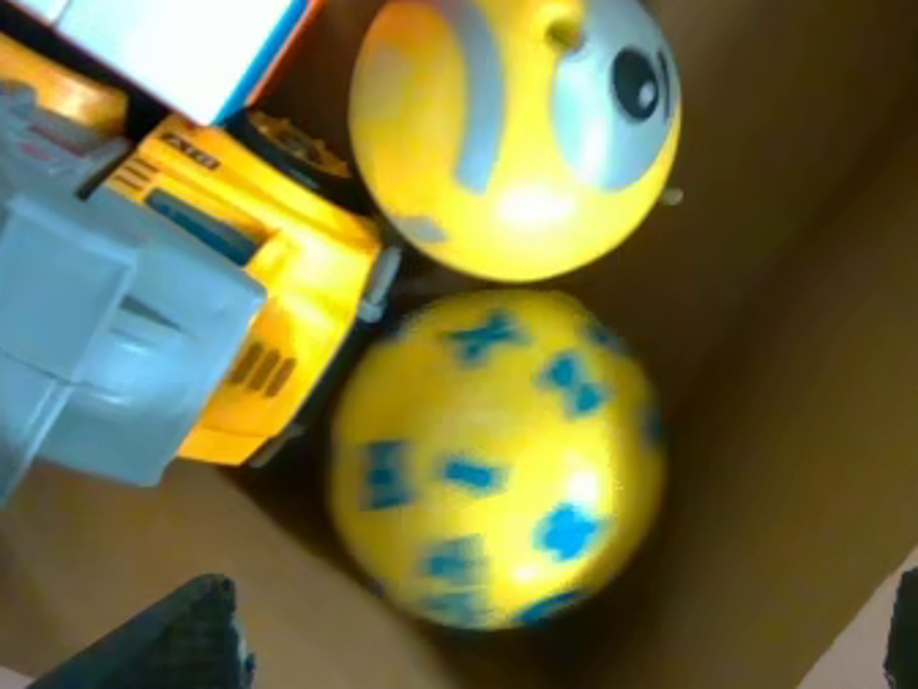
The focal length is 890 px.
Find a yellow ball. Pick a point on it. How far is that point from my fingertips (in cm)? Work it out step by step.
Where the fingertips would meet: pixel (567, 619), depth ≈ 9.5 cm
Yellow ball: pixel (498, 444), depth ≈ 15.1 cm
Forward = object depth − fingertip depth = 15.1 − 9.5 = 5.6 cm
Right of the fingertips ≈ -1.2 cm
Down from the fingertips ≈ -1.0 cm
Straight-line distance = √(forward² + right² + down²) = √(5.6² + (-1.2)² + (-1.0)²) = 5.8 cm
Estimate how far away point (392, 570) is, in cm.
15.8
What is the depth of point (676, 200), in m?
0.201
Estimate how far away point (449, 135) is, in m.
0.135
